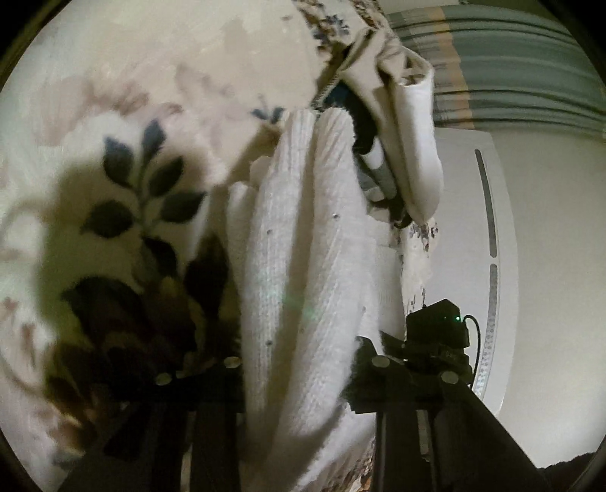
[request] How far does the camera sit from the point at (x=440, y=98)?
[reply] The camera is 1.039 meters from the point at (x=440, y=98).
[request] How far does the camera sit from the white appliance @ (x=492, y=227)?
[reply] The camera is 0.869 meters from the white appliance @ (x=492, y=227).
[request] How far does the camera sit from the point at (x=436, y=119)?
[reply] The camera is 1.186 meters from the point at (x=436, y=119).
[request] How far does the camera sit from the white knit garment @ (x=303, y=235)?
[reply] The camera is 0.092 meters from the white knit garment @ (x=303, y=235).
